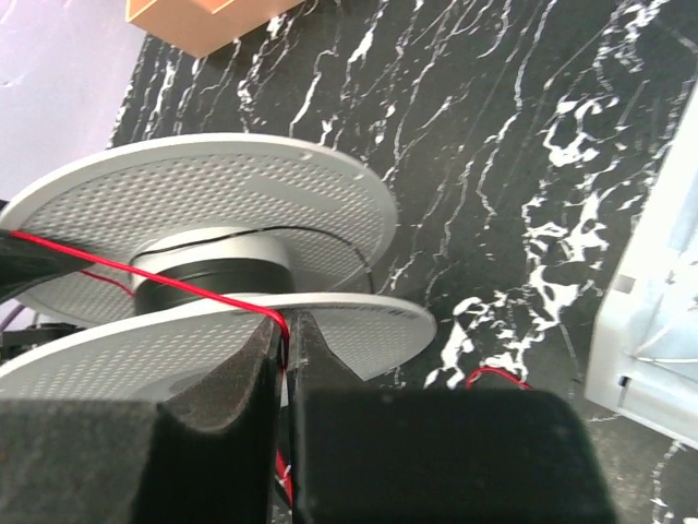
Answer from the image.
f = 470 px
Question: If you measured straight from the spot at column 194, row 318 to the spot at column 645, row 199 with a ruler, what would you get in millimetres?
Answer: about 242 mm

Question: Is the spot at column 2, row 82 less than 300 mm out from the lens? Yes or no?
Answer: no

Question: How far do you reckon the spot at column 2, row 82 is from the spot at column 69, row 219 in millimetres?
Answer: about 544 mm

